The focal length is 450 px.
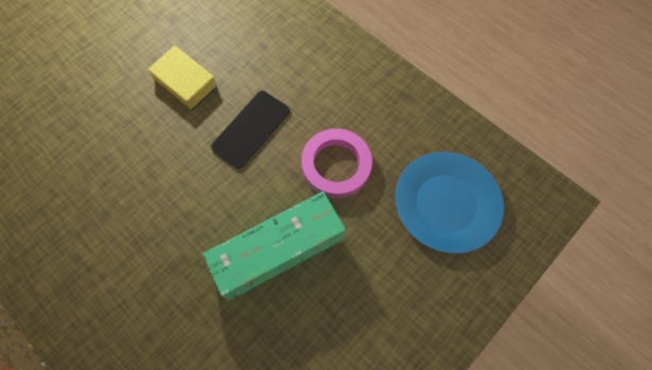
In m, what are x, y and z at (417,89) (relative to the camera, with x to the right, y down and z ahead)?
(0.161, -0.170, 0.809)

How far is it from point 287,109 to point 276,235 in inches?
9.69

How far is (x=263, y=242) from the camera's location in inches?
25.03

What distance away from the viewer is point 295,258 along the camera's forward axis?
0.642 metres

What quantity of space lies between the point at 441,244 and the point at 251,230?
0.955ft

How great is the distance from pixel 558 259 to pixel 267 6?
1273 millimetres

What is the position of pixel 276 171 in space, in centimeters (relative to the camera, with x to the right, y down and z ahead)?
(-8.4, -2.3, 74.5)

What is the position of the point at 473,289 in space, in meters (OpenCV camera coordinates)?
(0.218, 0.156, 0.696)

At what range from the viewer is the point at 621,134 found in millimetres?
1733

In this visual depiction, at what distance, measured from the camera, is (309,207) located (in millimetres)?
656

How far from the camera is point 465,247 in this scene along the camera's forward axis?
0.701 meters

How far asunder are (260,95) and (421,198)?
0.327 meters

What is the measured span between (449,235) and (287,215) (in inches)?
10.08

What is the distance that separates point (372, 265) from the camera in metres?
0.701

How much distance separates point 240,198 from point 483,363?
1085mm

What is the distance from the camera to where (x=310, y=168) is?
0.724m

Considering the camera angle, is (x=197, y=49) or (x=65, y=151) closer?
(x=65, y=151)

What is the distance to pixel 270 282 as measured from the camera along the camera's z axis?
68.4cm

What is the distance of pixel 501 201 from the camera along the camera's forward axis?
72.7 cm
